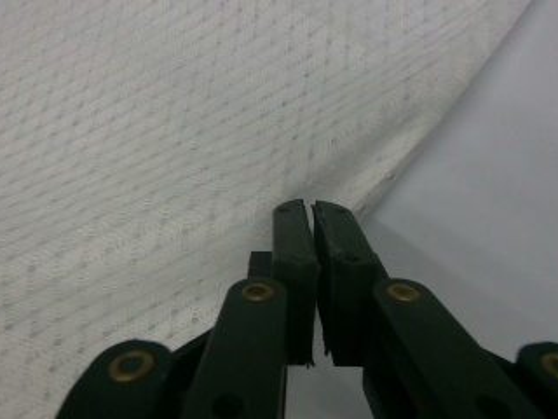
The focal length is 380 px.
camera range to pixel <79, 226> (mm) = 126
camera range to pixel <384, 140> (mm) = 125
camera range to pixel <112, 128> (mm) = 145
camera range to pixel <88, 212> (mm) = 128
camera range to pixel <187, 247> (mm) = 118
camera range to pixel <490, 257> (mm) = 115
